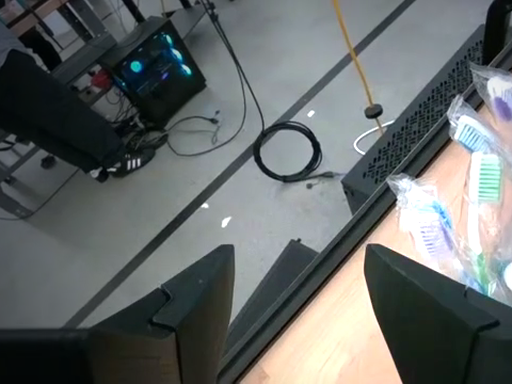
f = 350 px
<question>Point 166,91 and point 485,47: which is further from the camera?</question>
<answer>Point 166,91.</answer>
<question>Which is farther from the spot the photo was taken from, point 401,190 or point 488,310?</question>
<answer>Point 401,190.</answer>
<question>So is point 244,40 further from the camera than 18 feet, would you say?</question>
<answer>No.</answer>
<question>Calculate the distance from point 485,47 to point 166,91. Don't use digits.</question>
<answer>Seven feet.</answer>
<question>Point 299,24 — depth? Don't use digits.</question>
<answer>Eight feet.</answer>
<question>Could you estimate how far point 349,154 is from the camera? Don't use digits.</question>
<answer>Five feet.</answer>
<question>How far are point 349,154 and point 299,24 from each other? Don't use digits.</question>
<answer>Four feet.</answer>
